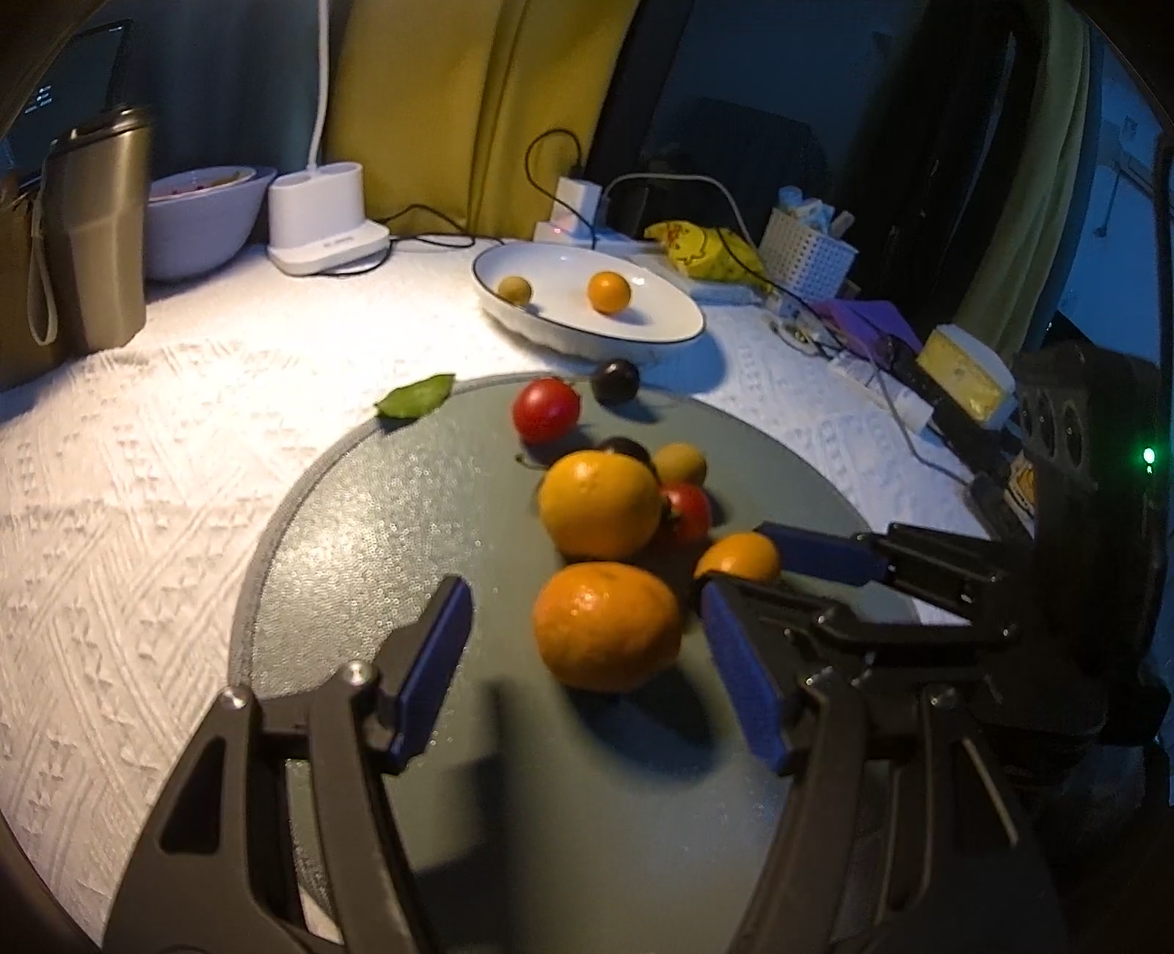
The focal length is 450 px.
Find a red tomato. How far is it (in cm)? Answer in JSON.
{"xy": [544, 405], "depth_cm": 19.5}
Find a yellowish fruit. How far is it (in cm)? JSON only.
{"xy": [605, 621], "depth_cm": 11.1}
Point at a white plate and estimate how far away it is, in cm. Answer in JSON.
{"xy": [662, 319], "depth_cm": 35.0}
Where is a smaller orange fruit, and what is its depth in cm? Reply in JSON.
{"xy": [743, 555], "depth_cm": 15.4}
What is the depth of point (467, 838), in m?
0.090
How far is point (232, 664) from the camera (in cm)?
10.0
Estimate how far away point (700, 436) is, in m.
0.253
